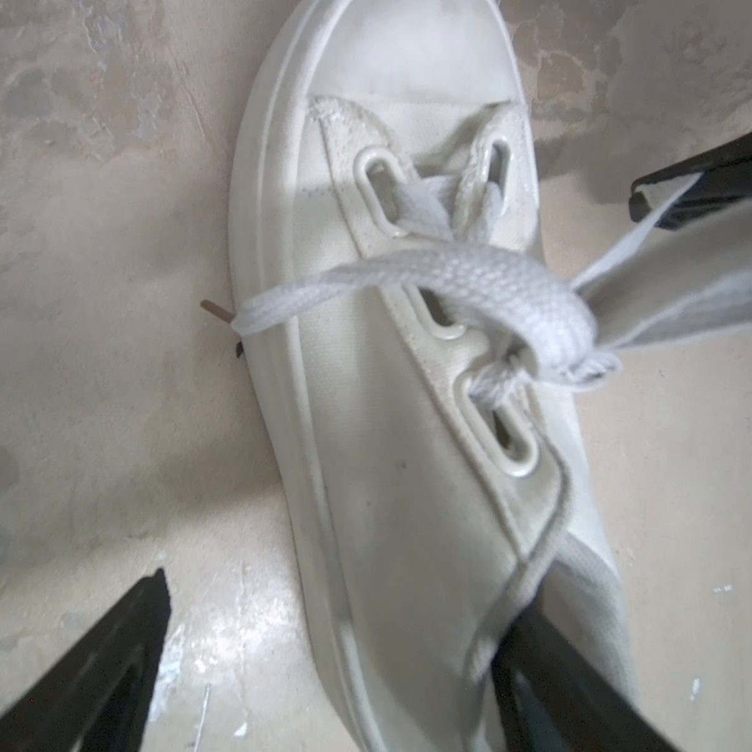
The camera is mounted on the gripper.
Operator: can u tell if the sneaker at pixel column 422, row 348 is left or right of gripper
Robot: right
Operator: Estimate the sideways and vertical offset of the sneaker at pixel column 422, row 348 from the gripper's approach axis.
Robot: 0.023 m to the right, 0.048 m up
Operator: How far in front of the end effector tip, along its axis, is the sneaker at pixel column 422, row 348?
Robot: approx. 0.024 m
